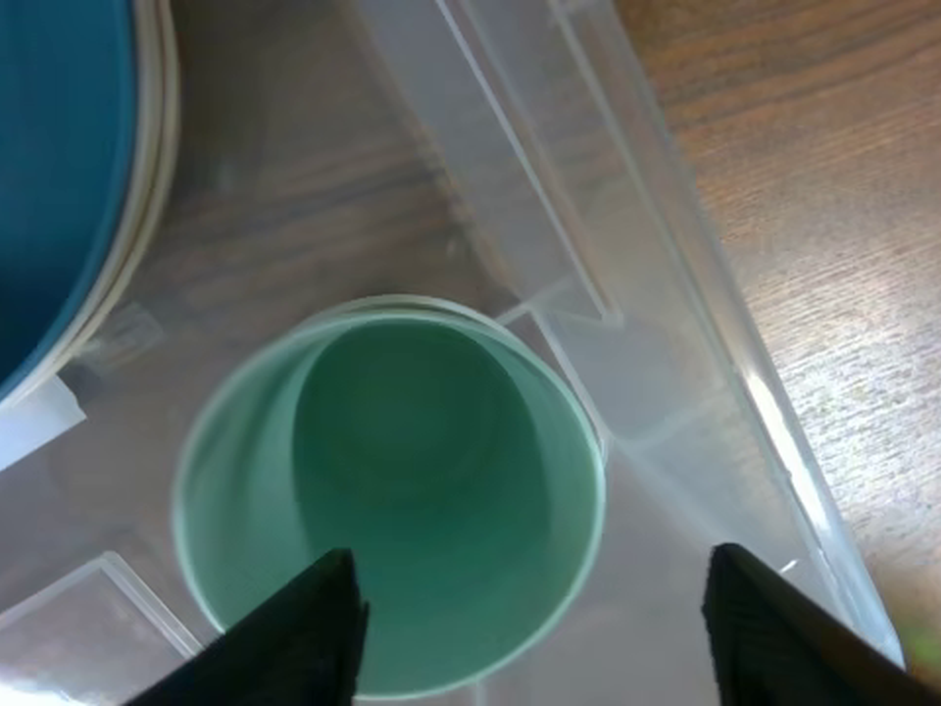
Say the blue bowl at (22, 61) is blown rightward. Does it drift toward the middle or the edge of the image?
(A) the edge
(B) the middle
B

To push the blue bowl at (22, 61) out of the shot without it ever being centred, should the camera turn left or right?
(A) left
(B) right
B

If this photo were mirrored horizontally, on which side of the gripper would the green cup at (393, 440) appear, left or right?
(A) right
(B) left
A

